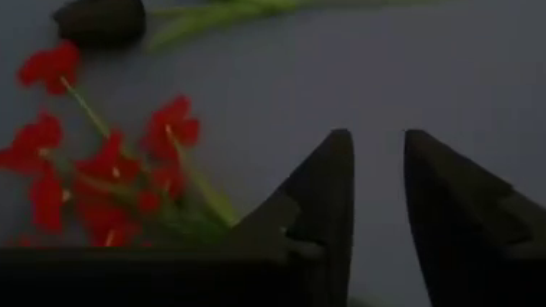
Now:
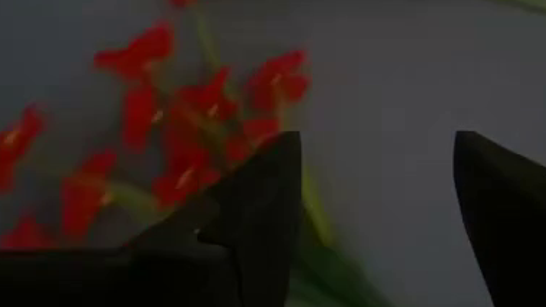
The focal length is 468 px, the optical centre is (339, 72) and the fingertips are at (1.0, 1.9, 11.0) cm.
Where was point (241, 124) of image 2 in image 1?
[147, 177]
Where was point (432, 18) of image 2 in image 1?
[290, 36]
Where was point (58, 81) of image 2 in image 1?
out of view
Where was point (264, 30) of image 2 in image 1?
[144, 91]
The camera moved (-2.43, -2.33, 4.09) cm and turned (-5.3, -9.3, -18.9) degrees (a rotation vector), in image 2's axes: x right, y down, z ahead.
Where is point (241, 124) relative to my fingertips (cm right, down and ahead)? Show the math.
Match in image 1: (147, 177)
Lens distortion: small
Corrected for the turn = (147, 177) rotated by (5.3, 9.3, 18.9) degrees = (216, 77)
Shift in y = 77 - 124 = -47 px
Pixels from centre = 77 - 72 = 5 px
Depth = (focal length × move down - pixels from centre × move ahead) / shift = (468 × (-2.33) - 5 × 4.09) / (-47) = (-1090.44 - 20.45) / (-47) = -1110.89 / (-47) = 23.6 cm
Right of the camera = (x - centre x) × depth / focal length = (241 - 339) × 23.6 / 468 = -4.9 cm
Down from the camera = (y - centre y) × depth / focal length = (124 - 72) × 23.6 / 468 = 2.6 cm
From the fingertips = (right, down, depth) - fingertips = (-4.9, 2.6, 23.6) - (1.0, 1.9, 11.0) = (-5.9, 0.7, 12.6) cm
Between the fingers? no
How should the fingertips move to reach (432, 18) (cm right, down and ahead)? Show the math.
Match in image 1: (290, 36)
Lens distortion: small
Corrected for the turn = (290, 36) rotated by (5.3, 9.3, 18.9) degrees = (386, -9)
Shift in x = 386 - 432 = -46 px
Pixels from centre = 386 - 339 = 47 px
Depth = (focal length × move right - pixels from centre × move ahead) / shift = (468 × (-2.43) - 47 × 4.09) / (-46) = (-1137.24 - 192.23) / (-46) = -1329.47 / (-46) = 28.9 cm
Right of the camera = (x - centre x) × depth / focal length = (432 - 339) × 28.9 / 468 = 5.7 cm
Down from the camera = (y - centre y) × depth / focal length = (18 - 72) × 28.9 / 468 = -3.3 cm
From the fingertips = (right, down, depth) - fingertips = (5.7, -3.3, 28.9) - (1.0, 1.9, 11.0) = (4.7, -5.2, 17.9) cm
Between the fingers? no
